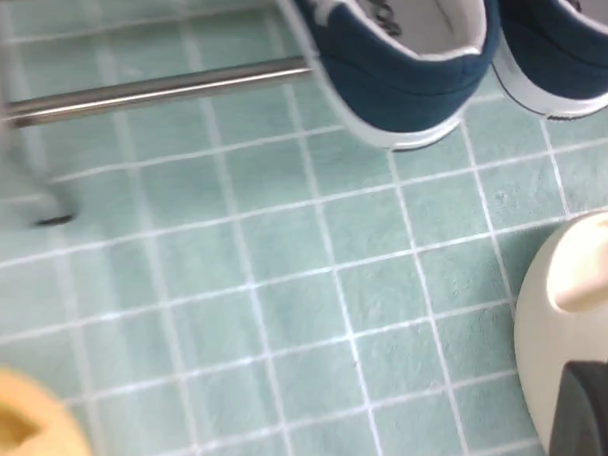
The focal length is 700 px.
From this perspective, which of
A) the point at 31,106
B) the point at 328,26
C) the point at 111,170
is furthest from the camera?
the point at 111,170

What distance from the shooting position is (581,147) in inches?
16.45

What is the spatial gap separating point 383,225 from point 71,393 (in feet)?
0.632

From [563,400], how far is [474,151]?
317 millimetres

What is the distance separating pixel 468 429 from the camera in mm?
388

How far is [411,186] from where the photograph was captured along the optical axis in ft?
1.335

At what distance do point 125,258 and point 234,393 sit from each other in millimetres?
95

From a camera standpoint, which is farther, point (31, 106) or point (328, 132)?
point (328, 132)

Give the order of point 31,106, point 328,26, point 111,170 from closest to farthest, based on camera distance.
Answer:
point 328,26 < point 31,106 < point 111,170

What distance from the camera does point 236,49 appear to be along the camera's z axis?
0.410 meters

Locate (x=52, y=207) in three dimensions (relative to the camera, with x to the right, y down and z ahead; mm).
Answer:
(-128, -11, 364)

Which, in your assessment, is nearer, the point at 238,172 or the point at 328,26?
the point at 328,26

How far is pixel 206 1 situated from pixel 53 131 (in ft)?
0.376

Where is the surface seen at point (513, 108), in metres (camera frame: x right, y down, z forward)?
(0.126, -0.072, 0.418)

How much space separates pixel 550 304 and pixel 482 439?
8.6 cm

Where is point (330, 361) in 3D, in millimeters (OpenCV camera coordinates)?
(15, 74, 388)

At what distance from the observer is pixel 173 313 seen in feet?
1.261

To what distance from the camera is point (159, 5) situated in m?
0.411

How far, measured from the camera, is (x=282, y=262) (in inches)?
15.50

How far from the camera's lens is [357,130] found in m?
0.302

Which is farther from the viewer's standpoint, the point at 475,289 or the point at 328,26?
the point at 475,289

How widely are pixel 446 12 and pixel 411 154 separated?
14.0 cm

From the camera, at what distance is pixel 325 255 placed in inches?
15.62
